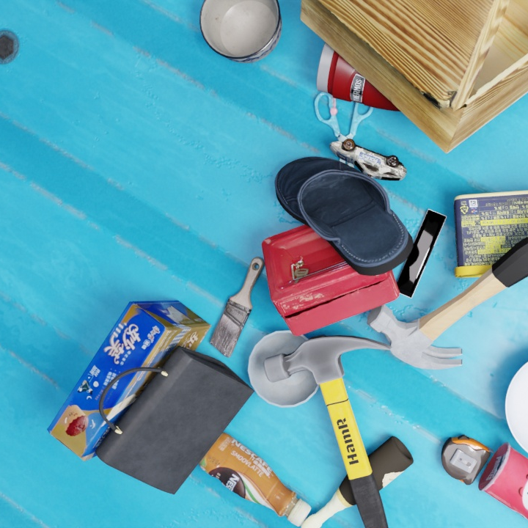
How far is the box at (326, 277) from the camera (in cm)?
88.8
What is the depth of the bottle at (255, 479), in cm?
93.9
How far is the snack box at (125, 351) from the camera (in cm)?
92.0
